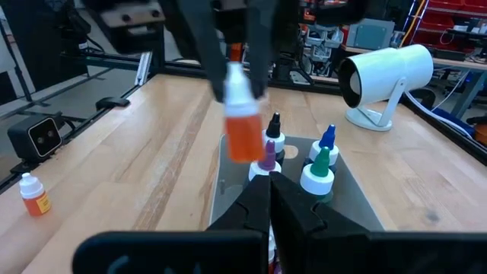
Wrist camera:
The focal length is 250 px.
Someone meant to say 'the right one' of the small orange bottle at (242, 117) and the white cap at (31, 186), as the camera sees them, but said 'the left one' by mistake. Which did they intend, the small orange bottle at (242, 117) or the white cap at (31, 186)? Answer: the small orange bottle
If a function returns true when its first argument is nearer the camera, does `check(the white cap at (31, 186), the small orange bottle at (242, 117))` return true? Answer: no
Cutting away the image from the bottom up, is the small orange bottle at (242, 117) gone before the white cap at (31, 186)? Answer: no
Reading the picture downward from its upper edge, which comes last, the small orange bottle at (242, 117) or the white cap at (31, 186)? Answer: the white cap
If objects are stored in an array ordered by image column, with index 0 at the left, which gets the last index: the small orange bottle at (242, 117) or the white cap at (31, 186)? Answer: the small orange bottle
